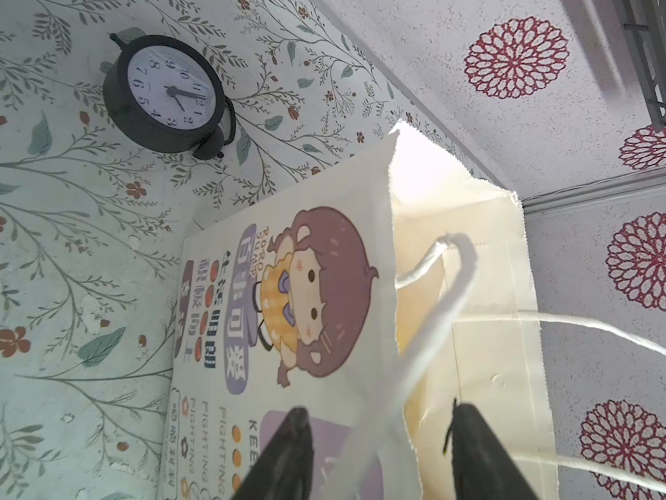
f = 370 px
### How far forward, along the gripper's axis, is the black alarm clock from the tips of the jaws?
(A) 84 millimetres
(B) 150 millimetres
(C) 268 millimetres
C

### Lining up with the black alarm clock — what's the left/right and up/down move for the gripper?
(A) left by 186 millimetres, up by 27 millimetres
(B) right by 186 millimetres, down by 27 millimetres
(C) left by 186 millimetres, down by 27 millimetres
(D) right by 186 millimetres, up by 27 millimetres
A

